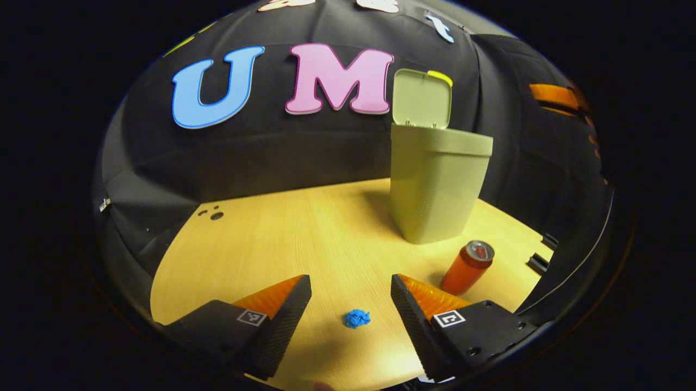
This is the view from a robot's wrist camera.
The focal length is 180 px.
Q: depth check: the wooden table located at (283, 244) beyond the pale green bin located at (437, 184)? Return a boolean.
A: true
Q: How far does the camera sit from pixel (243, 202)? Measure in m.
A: Roughly 0.557 m.
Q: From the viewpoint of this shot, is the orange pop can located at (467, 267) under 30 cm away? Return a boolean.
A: true
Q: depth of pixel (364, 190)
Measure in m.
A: It's about 0.639 m away.
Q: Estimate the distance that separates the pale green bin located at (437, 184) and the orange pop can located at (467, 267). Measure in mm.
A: Best guess: 172 mm.
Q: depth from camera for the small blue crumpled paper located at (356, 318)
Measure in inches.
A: Approximately 7.9 in.
